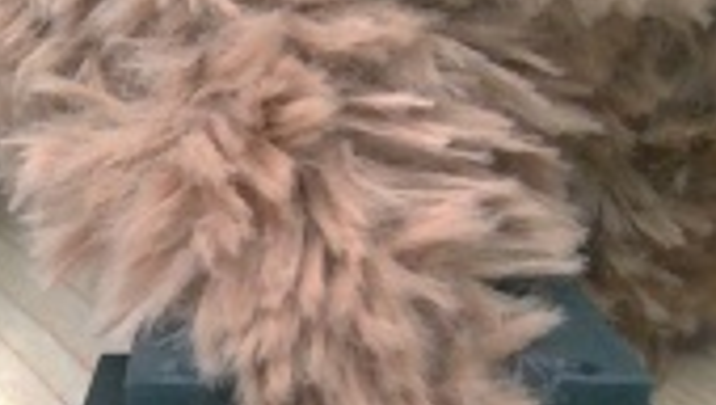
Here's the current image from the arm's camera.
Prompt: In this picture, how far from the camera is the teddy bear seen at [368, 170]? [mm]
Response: 75 mm

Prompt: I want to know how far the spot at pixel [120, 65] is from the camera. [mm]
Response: 77 mm

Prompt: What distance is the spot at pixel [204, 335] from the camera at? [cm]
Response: 7.1 cm

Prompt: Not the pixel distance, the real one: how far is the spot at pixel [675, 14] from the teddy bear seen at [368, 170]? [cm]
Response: 3.1 cm

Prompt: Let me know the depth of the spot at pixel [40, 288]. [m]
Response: 0.162 m

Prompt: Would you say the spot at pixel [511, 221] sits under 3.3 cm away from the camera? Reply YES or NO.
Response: NO

